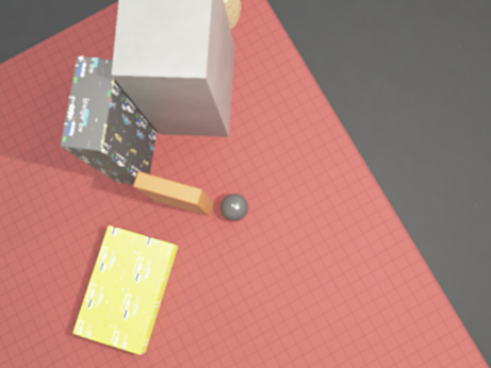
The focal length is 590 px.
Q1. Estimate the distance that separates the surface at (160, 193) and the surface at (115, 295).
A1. approximately 18.0 cm

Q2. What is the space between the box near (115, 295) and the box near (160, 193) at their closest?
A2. approximately 5.5 cm

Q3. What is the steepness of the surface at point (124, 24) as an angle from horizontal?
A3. approximately 0°

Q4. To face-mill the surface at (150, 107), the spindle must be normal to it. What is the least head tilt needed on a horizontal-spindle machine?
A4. approximately 0°

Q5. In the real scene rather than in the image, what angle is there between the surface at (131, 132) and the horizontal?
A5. approximately 90°

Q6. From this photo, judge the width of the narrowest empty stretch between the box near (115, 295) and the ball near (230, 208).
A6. approximately 8.1 cm

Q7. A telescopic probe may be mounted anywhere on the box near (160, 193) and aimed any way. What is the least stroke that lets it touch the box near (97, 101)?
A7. approximately 1.6 cm

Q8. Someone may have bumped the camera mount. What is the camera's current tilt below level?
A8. approximately 79°

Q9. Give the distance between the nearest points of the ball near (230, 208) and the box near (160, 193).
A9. approximately 1.3 cm

